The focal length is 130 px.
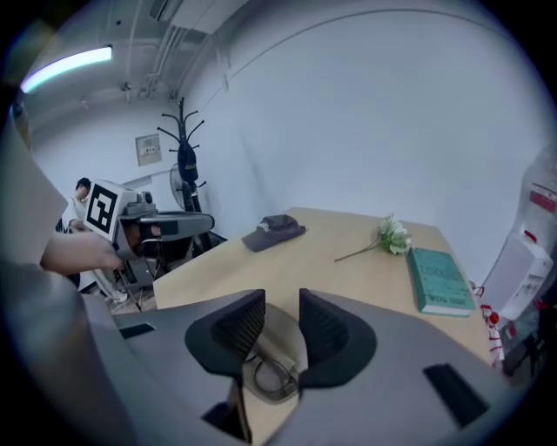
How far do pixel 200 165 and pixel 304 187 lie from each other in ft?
7.057

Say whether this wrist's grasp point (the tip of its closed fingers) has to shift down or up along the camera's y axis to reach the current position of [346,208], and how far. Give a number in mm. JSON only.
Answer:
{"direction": "up", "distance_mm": 162}

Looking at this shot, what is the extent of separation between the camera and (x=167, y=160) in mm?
2221

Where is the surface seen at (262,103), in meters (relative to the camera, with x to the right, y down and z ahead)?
(-0.166, -1.145, 1.000)

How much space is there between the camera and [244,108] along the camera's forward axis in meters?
1.143

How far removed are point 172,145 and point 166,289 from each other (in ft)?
10.666

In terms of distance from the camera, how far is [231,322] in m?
0.066

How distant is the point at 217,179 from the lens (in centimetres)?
191.0

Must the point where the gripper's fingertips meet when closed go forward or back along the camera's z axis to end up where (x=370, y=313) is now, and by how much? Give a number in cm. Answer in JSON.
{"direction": "back", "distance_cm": 5.1}

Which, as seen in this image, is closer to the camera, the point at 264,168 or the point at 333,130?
the point at 333,130

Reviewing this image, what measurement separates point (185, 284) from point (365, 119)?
1.265 m

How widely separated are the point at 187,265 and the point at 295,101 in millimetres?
1315

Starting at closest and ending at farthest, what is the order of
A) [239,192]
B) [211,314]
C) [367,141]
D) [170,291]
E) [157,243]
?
1. [211,314]
2. [157,243]
3. [170,291]
4. [367,141]
5. [239,192]

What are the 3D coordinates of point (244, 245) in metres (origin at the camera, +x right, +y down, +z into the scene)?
(-0.170, 0.105, 0.614)

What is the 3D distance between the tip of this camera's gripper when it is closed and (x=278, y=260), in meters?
0.395

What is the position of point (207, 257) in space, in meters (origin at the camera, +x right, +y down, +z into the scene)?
(-0.323, 0.153, 0.539)

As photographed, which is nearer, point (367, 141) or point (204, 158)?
point (367, 141)

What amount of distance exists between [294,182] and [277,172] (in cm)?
21.0

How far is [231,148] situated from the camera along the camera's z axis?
58.23 inches

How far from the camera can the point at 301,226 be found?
69.2cm

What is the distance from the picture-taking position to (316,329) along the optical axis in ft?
0.245

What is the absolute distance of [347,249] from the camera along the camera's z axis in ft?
1.676

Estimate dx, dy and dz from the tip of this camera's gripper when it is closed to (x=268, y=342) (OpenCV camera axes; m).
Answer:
(-0.017, 0.200, 0.116)

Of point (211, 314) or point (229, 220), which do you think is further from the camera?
point (229, 220)

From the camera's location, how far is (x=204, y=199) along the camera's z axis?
8.012 ft

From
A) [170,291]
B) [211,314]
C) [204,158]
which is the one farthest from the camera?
[204,158]

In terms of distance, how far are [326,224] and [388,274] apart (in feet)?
1.496
